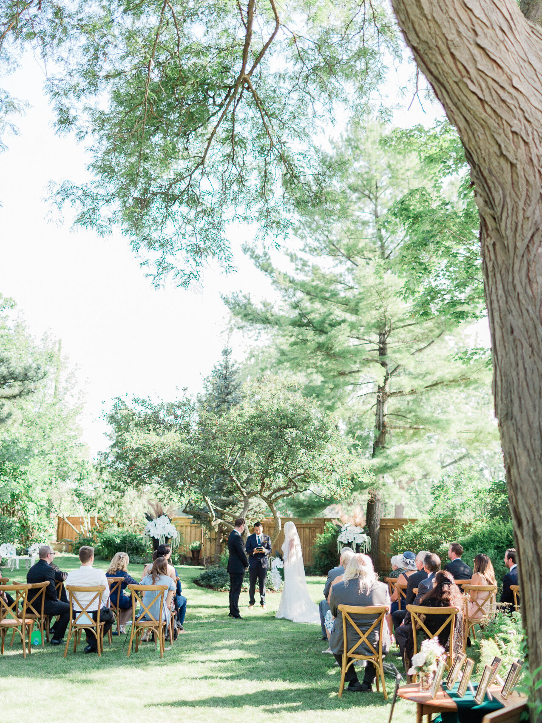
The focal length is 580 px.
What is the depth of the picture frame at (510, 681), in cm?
313.7
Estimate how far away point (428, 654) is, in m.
3.711
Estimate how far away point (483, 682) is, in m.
3.203
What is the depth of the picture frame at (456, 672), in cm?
371.1
